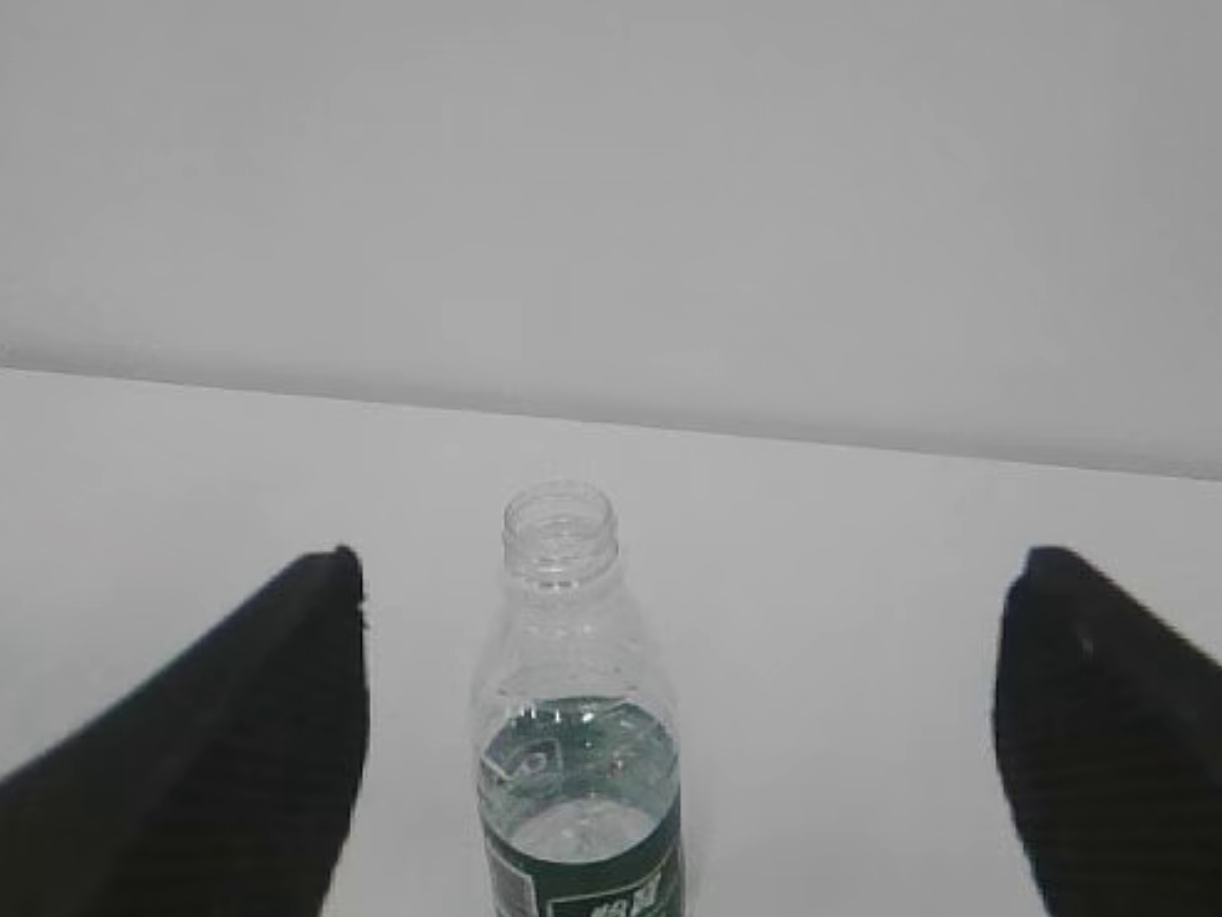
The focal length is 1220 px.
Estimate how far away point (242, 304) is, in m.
0.681
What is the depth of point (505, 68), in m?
0.579
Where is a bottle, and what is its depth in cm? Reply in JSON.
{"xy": [572, 702], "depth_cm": 32.2}
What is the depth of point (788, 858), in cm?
42.3
